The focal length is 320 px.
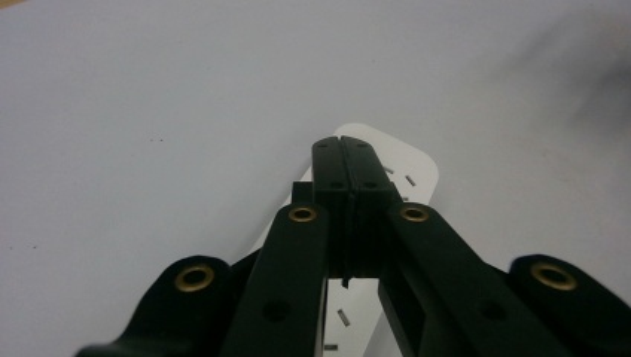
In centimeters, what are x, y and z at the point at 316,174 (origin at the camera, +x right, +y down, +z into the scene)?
(0.0, -0.1, 9.0)

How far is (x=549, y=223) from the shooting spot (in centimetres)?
21.2

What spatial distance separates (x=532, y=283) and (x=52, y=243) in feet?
0.751

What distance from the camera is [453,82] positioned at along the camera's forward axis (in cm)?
28.1

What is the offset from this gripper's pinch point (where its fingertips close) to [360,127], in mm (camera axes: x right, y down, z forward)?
(24, -28, 97)

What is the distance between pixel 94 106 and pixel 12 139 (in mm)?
54

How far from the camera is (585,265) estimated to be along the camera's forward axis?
198 millimetres

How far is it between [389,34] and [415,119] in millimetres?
109

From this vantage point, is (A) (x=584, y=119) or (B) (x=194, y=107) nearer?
(B) (x=194, y=107)

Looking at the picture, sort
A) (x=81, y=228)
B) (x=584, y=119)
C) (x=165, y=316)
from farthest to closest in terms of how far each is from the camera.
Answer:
1. (x=584, y=119)
2. (x=81, y=228)
3. (x=165, y=316)

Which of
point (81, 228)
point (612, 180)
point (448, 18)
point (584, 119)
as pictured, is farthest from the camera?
point (448, 18)

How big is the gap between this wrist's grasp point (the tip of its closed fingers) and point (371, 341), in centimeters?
11.1

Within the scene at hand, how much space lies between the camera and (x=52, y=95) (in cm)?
24.3

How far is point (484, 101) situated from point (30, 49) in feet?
1.255

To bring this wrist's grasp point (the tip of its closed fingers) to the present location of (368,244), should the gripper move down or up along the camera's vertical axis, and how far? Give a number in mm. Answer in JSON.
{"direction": "down", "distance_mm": 22}

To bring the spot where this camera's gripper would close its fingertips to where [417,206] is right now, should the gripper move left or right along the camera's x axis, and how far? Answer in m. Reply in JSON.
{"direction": "right", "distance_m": 0.021}

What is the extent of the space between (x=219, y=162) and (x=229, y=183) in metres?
0.019

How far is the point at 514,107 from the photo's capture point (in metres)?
0.269

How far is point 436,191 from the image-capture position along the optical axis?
8.67 inches

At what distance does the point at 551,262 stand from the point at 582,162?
23.7 cm

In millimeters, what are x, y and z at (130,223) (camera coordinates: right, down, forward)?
(-111, 27, 193)

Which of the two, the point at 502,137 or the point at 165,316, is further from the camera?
the point at 502,137

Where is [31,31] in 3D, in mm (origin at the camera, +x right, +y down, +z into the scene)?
(-248, -128, 281)

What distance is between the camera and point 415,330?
0.214ft

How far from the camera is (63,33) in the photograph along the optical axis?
28.2cm

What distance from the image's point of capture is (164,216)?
0.197 m

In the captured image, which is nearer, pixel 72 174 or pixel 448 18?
pixel 72 174
